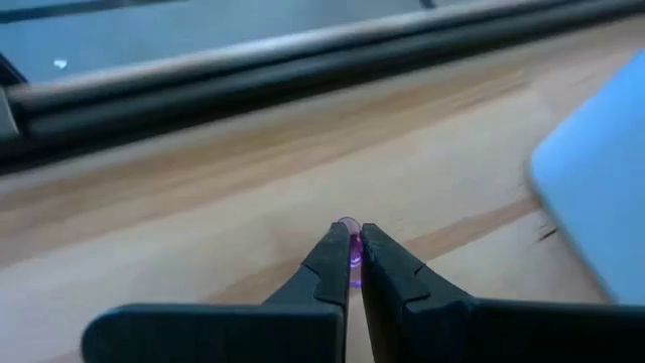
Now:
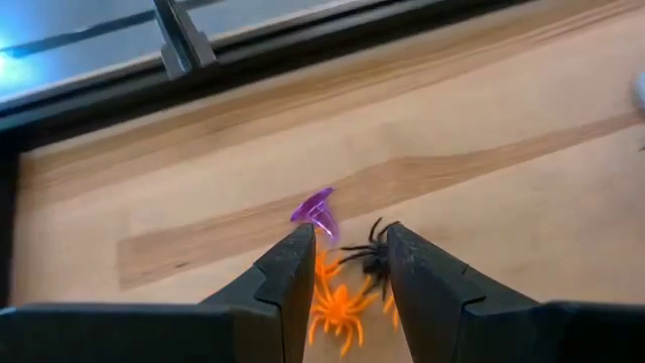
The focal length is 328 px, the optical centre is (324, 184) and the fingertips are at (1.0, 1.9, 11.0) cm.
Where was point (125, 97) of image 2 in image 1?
out of view
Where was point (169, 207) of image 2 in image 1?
out of view
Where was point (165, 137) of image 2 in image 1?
out of view
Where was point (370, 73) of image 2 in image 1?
[249, 147]
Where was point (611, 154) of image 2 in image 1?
[510, 247]
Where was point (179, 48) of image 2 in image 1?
out of view
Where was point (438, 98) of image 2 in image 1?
[333, 180]
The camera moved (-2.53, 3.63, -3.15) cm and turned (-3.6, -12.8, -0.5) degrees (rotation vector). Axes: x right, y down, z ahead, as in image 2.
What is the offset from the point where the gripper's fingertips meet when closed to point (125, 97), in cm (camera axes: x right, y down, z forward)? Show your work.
In image 1: out of view, so can't triangulate
Depth by eye ≈ 17.3 cm
Right of the camera ≈ -10.6 cm
Down from the camera ≈ -4.7 cm
Offset = (right, down, depth) - fingertips = (-10.6, -4.7, 17.3) - (1.0, 1.9, 11.0) = (-11.6, -6.6, 6.3) cm
If I closed now, would that point be between the fingertips? no
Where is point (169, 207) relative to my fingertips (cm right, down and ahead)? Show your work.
In image 1: out of view, so can't triangulate
Depth by eye ≈ 16.3 cm
Right of the camera = (x - centre x) · depth / focal length = (169 - 324) · 16.3 / 328 = -7.7 cm
Down from the camera = (y - centre y) · depth / focal length = (207 - 184) · 16.3 / 328 = 1.1 cm
Offset = (right, down, depth) - fingertips = (-7.7, 1.1, 16.3) - (1.0, 1.9, 11.0) = (-8.7, -0.8, 5.3) cm
If I closed now, would that point be between the fingertips? no
